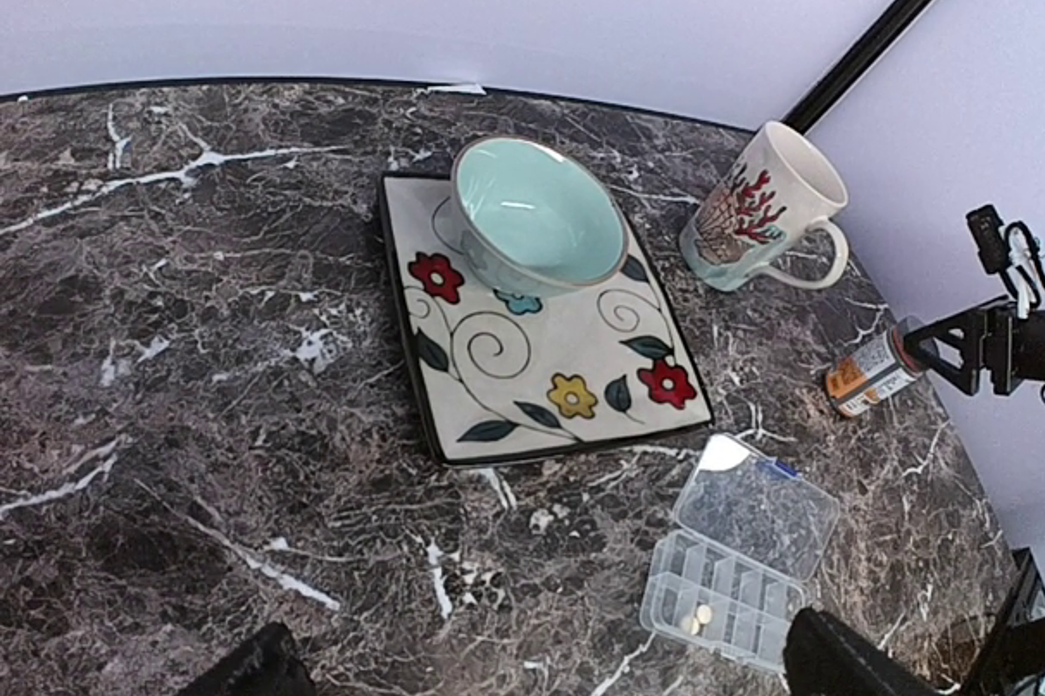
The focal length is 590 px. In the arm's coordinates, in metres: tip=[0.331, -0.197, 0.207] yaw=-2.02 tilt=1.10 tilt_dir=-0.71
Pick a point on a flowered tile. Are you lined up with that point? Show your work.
Flowered tile: pixel (523, 378)
Going straight down, the gripper lands at: (358, 682)
Error right in the image ~ 0.076 m
Error up in the image ~ 0.182 m
Image right, in the arm's axes = (cos(yaw), sin(yaw)) = (cos(-2.02), sin(-2.02)) = (-0.434, -0.901)
Image up, in the arm's axes = (-sin(yaw), cos(yaw)) = (0.901, -0.434)
Move = error right * image right + error up * image up = 0.076 * (-0.434, -0.901) + 0.182 * (0.901, -0.434) = (0.131, -0.147) m
Target = tip + move = (0.331, -0.197) + (0.131, -0.147) = (0.462, -0.344) m
Distance to move = sqrt(0.131**2 + (-0.147)**2) = 0.197 m
Lined up (within 0.02 m)? 0.197 >= 0.02, so no
